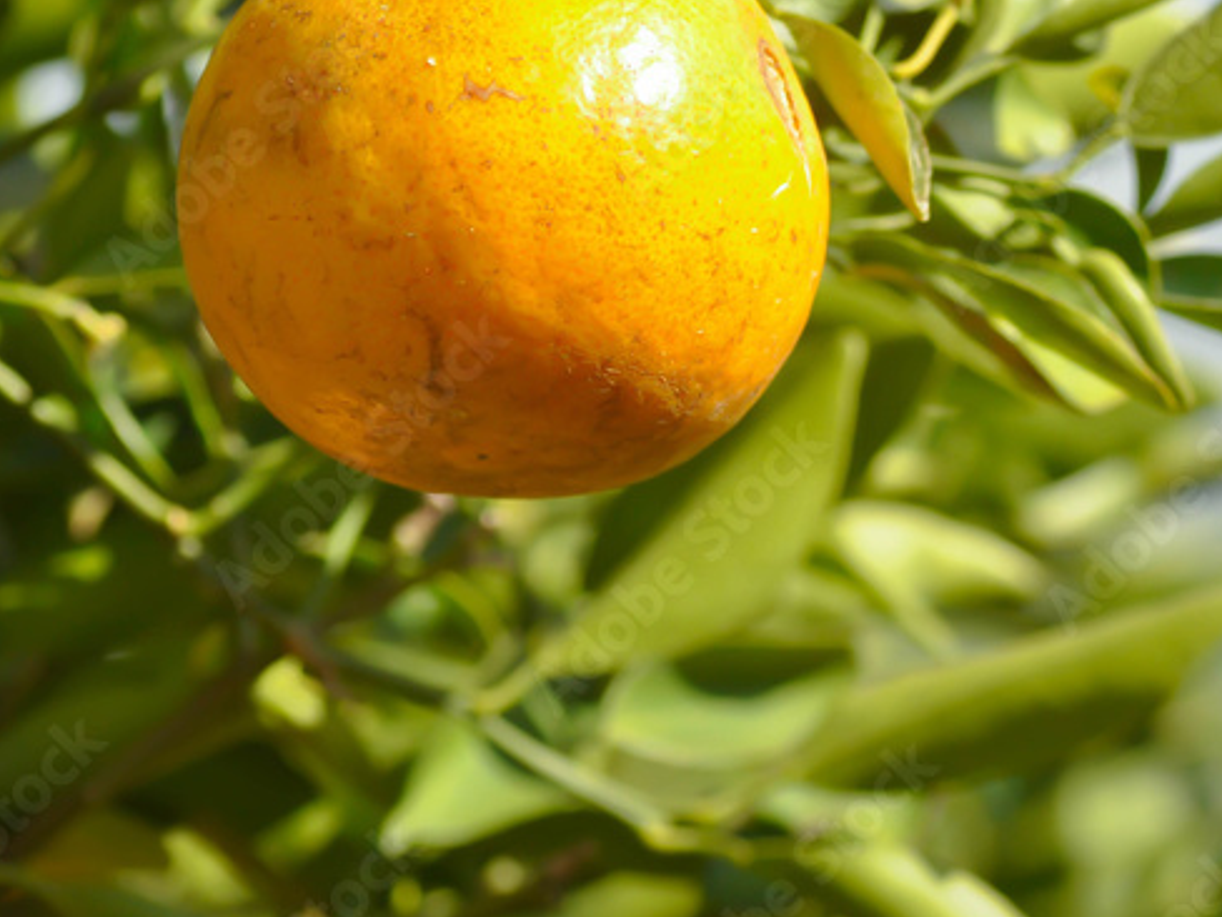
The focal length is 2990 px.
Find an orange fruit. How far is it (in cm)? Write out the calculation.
Position in the image: (504, 191)
Edges: (184, 151), (825, 236)
Span in pixels = √((825 - 184)² + (236 - 151)²) = 647 px
Real span ≈ 6.3 cm
Distance = focal length · real span / span in pixels = 2990 · 6.3 / 647 = 29.1 cm
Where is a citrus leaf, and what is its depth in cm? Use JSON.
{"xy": [1025, 692], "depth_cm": 38.1}
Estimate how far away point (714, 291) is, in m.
0.292
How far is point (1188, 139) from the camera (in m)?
0.333
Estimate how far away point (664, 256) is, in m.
0.290
